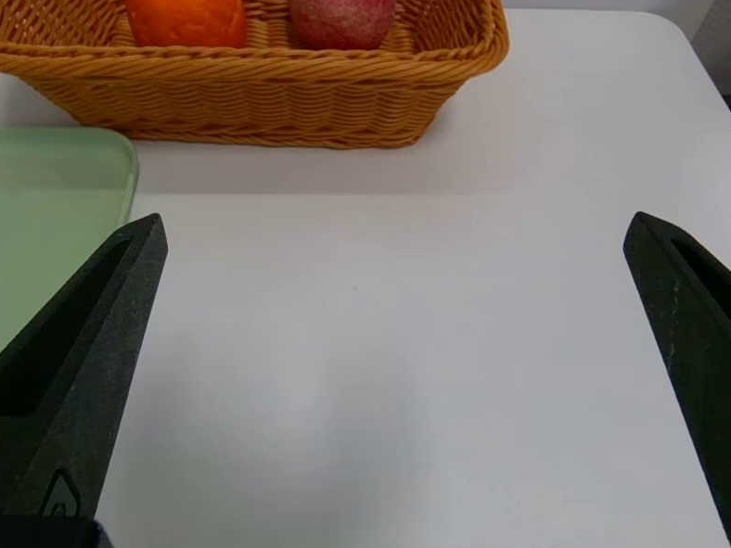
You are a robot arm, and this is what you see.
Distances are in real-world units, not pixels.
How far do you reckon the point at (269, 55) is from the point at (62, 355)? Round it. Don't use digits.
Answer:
Twenty-five centimetres
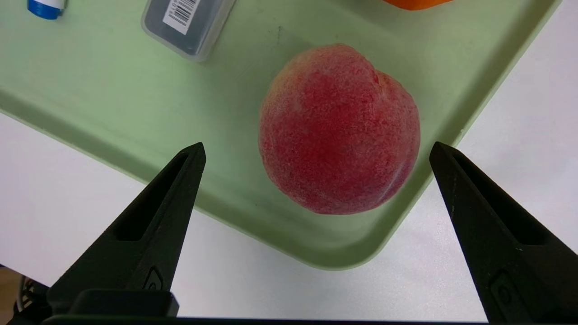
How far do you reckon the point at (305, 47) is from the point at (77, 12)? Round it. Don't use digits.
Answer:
Thirteen centimetres
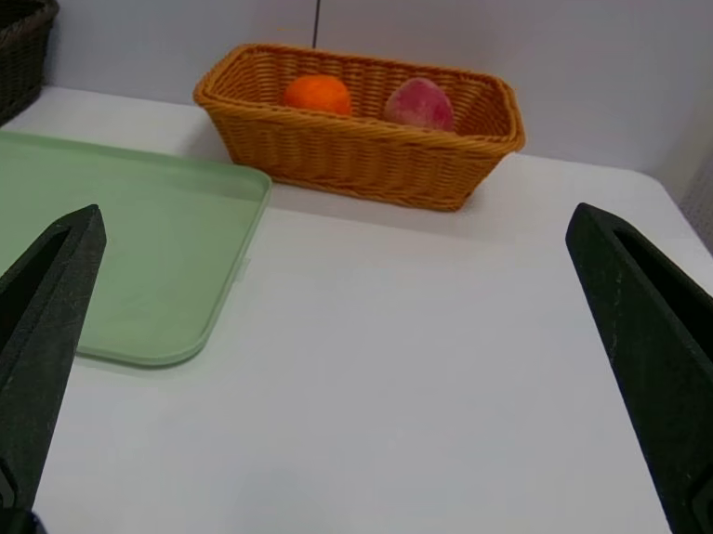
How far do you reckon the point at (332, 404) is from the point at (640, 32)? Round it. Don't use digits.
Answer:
Fifty-one centimetres
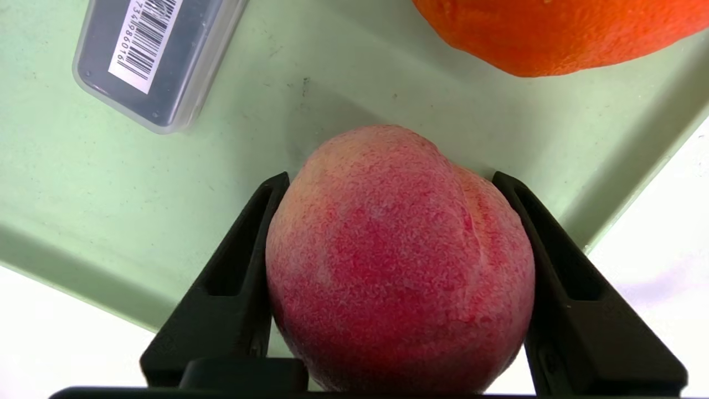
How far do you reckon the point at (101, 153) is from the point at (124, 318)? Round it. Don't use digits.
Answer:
Seven centimetres
